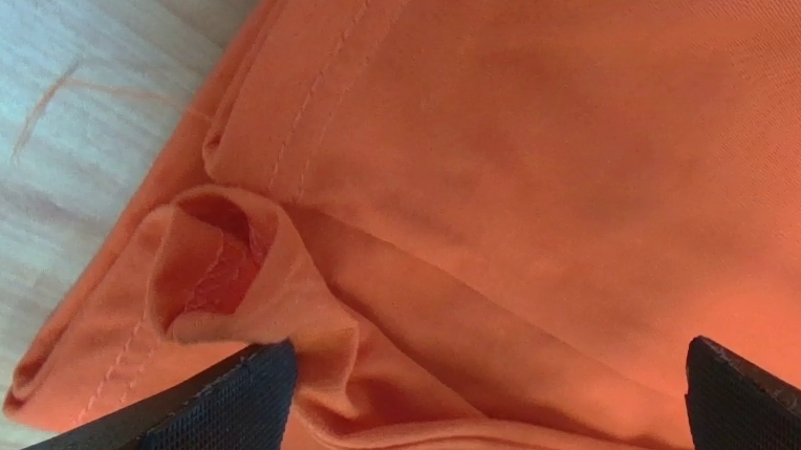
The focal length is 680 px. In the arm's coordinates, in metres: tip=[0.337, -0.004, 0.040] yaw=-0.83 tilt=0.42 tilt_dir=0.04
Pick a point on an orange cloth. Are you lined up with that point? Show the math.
Orange cloth: pixel (596, 136)
Spot straight below the gripper: (459, 283)
Error right in the image ≈ 0.034 m
Error up in the image ≈ 0.035 m
Image right, in the arm's axes = (cos(yaw), sin(yaw)) = (cos(-0.83), sin(-0.83)) = (0.675, -0.738)
Image up, in the arm's axes = (-sin(yaw), cos(yaw)) = (0.738, 0.675)
Move = error right · image right + error up · image up = 0.034 · (0.675, -0.738) + 0.035 · (0.738, 0.675) = (0.049, -0.001) m
Target = tip + move = (0.337, -0.004) + (0.049, -0.001) = (0.386, -0.005) m
Distance to move = √(0.049² + (-0.001)²) = 0.049 m
Lined up (within 0.02 m)? 0.049 ≥ 0.02, so no
